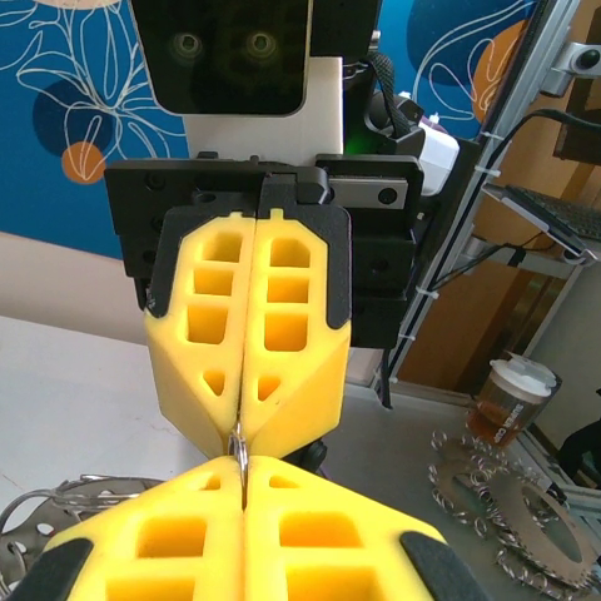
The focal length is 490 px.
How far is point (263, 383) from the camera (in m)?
0.111
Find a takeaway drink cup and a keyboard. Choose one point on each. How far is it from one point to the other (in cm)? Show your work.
Takeaway drink cup: pixel (510, 402), depth ≈ 78.9 cm
Keyboard: pixel (574, 219), depth ≈ 67.2 cm
Difference in the image plane ≈ 27.7 cm
Depth difference = 78.9 − 67.2 = 11.7 cm
Total distance = √(difference in the image plane² + depth difference²) = √(27.7² + 11.7²) = 30.1 cm
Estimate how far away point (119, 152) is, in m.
0.700
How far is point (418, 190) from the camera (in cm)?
16.0
